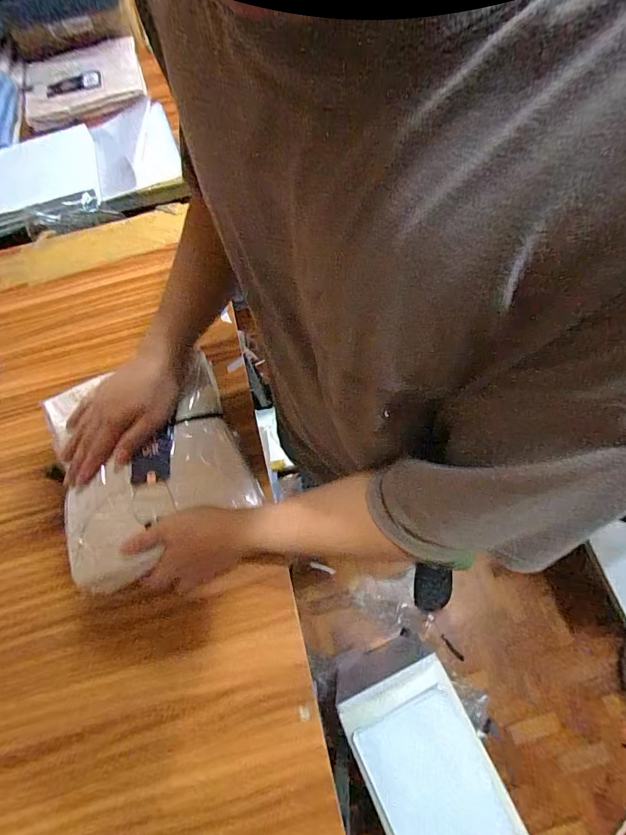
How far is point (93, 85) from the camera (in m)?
0.848
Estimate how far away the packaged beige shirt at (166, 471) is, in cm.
48.6
